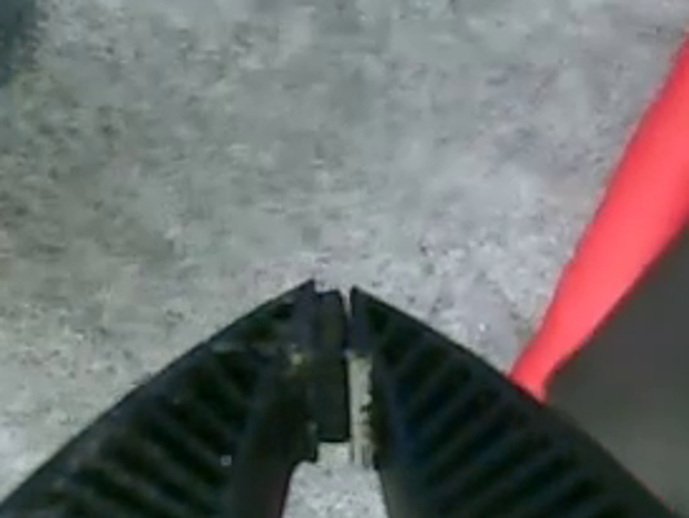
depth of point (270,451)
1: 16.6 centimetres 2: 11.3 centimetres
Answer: 2
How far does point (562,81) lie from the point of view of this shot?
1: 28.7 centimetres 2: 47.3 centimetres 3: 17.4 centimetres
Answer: 3
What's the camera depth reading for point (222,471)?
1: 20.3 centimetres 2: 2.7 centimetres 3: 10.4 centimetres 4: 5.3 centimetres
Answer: 3
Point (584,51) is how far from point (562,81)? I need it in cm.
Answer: 0.6 centimetres
